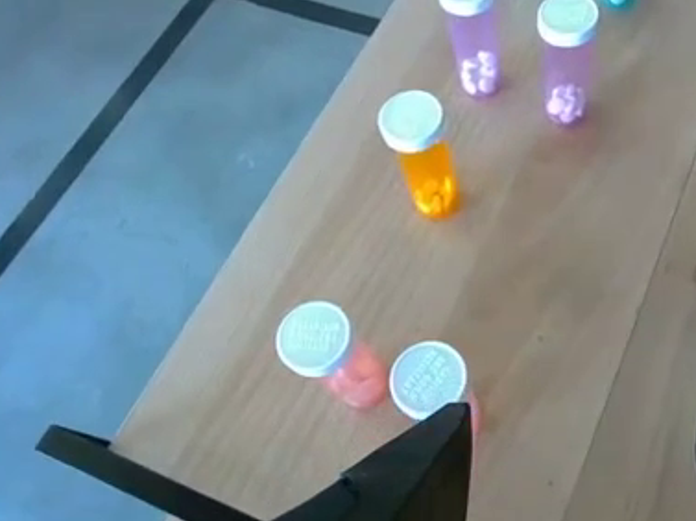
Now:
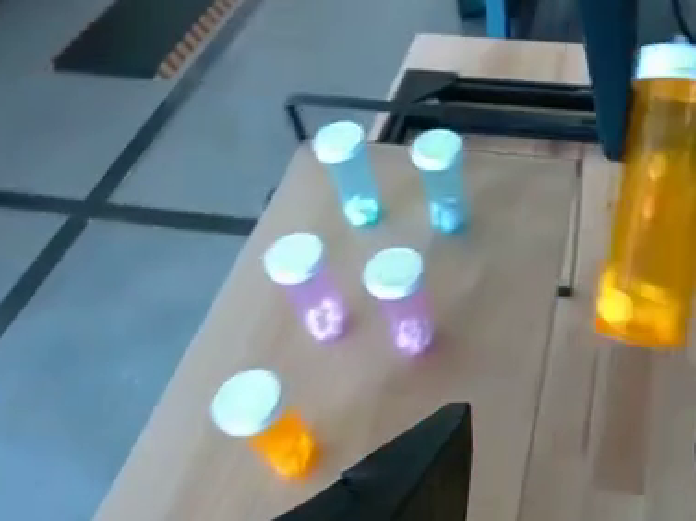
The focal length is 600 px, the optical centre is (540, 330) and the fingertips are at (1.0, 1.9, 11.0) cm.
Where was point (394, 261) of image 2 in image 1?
[570, 5]
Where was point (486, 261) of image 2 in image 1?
[650, 42]
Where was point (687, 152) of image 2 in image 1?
out of view
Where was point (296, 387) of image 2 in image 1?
[449, 127]
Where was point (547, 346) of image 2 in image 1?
[691, 164]
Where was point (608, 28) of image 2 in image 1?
out of view
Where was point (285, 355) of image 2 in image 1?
[443, 92]
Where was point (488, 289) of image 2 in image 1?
[648, 72]
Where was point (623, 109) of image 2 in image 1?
out of view
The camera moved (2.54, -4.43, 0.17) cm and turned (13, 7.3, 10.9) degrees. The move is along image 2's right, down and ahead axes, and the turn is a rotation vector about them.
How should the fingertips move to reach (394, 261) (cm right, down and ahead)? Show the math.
In image 1: (570, 5)
Lens distortion: small
Corrected for the turn = (570, 5) rotated by (-13, -7.3, -10.9) degrees = (449, 169)
Parallax in y = 169 − 261 = -92 px
Pixels from centre = 169 − 330 = -161 px
Depth = (focal length × move down − pixels from centre × move ahead) ÷ parallax = (600 × (-4.43) − (-161) × 0.17) ÷ (-92) = (-2658 − (-27.37)) ÷ (-92) = -2630.63 ÷ (-92) = 28.6 cm
Right of the camera = (x − centre x) × depth ÷ focal length = (394 − 540) × 28.6 ÷ 600 = -7.0 cm
Down from the camera = (y − centre y) × depth ÷ focal length = (261 − 330) × 28.6 ÷ 600 = -3.3 cm
Offset = (right, down, depth) − fingertips = (-7.0, -3.3, 28.6) − (1.0, 1.9, 11.0) = (-8.0, -5.2, 17.6) cm
Would the fingertips close on that exact spot? no
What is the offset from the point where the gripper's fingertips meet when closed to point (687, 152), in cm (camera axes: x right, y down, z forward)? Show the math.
In image 1: out of view, so can't triangulate
Depth by eye ≈ 12.6 cm
Right of the camera = (x − centre x) × depth ÷ focal length = (687 − 540) × 12.6 ÷ 600 = 3.1 cm
Down from the camera = (y − centre y) × depth ÷ focal length = (152 − 330) × 12.6 ÷ 600 = -3.7 cm
Offset = (right, down, depth) − fingertips = (3.1, -3.7, 12.6) − (1.0, 1.9, 11.0) = (2.1, -5.6, 1.6) cm
Would the fingertips close on that exact spot? no
